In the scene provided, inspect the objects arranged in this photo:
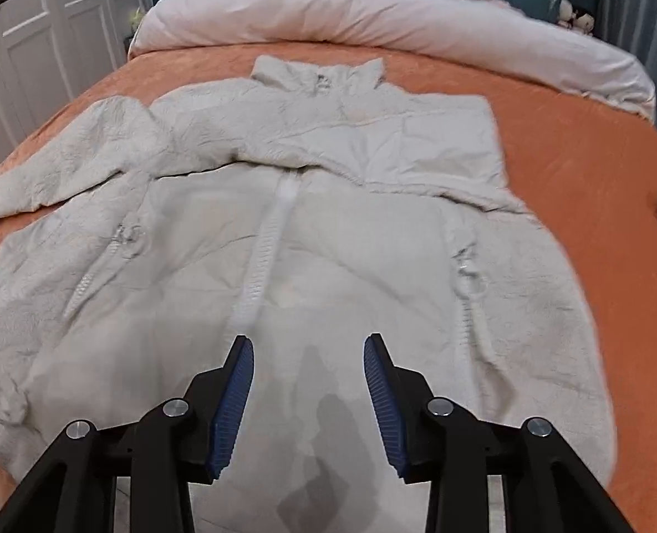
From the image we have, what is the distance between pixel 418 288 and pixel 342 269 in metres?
0.054

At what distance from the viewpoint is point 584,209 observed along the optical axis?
1.122 ft

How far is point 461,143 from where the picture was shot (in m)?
0.334

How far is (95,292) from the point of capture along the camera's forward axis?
22.1 cm

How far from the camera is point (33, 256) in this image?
0.253 metres

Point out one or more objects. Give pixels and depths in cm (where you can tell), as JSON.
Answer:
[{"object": "white wardrobe doors", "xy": [26, 55]}, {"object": "cream jacket", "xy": [176, 277], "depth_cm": 23.2}, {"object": "rolled white duvet", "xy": [392, 27], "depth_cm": 68.7}, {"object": "orange bedspread", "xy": [580, 183], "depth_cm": 38.0}, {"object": "central zipper", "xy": [267, 255], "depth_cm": 24.4}]

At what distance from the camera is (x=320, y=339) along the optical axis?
20.3 cm

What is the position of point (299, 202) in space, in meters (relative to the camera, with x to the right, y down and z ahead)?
(-0.024, -0.054, 0.285)

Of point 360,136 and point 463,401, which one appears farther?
point 360,136

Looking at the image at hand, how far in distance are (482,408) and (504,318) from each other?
0.074 metres

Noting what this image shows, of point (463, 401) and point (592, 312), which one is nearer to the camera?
point (463, 401)

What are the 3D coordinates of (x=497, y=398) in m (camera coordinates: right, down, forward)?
(0.104, 0.080, 0.179)

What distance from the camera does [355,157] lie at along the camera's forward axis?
0.334 metres

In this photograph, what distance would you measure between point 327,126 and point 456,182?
15.1 cm

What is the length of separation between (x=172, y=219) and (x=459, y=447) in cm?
27.9

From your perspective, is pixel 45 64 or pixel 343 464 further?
pixel 45 64

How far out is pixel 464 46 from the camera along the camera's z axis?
0.664m

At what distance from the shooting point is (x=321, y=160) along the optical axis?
0.318 meters
